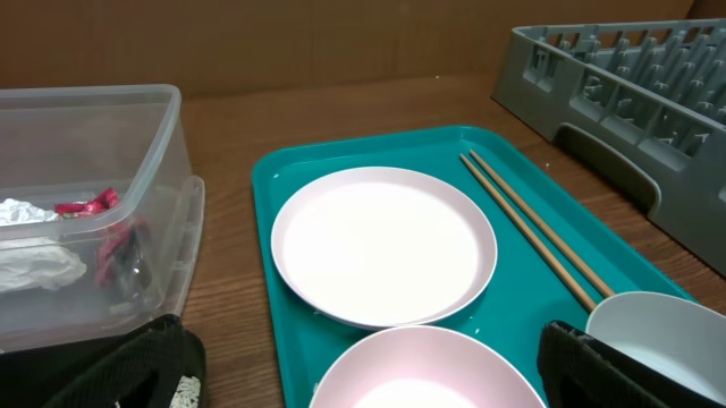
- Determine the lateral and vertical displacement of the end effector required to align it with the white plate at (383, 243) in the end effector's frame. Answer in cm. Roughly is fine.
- Right by 2 cm, down by 10 cm.
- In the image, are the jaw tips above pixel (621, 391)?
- Yes.
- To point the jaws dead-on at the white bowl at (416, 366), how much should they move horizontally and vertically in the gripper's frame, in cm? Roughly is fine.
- Right by 3 cm, down by 11 cm.
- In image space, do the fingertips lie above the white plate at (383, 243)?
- No.
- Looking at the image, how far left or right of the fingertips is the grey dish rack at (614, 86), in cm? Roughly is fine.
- Right by 27 cm.
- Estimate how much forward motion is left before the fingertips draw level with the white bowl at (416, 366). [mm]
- About 80 mm.
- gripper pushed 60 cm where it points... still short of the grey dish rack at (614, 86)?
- No.
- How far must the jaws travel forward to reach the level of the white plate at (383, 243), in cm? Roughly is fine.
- About 20 cm.
